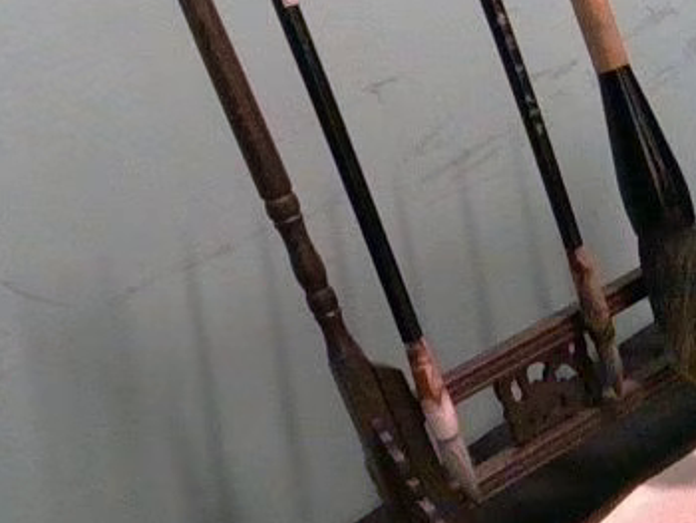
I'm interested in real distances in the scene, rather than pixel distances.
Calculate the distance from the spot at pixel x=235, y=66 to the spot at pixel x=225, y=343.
About 194mm, straight-line.
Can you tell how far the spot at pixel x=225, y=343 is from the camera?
I'd estimate 396mm.
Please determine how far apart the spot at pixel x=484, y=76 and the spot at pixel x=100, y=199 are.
approx 210mm
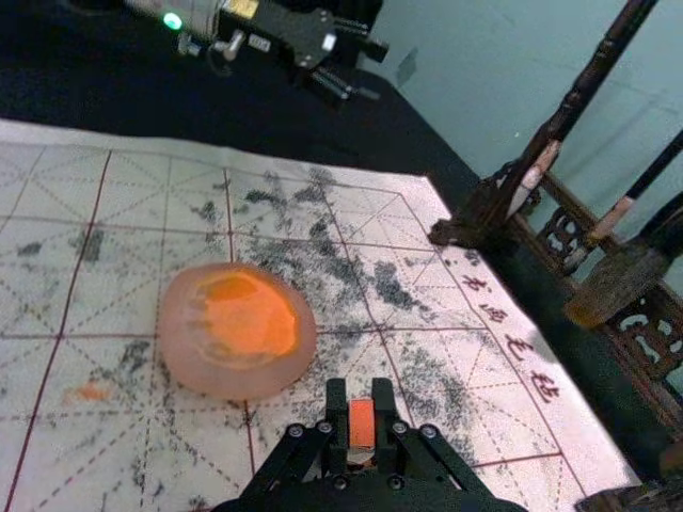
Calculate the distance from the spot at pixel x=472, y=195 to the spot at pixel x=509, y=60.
About 277mm, straight-line.
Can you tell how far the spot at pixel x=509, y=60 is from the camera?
I'd estimate 551mm.
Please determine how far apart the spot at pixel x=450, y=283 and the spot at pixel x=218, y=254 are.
approx 202mm
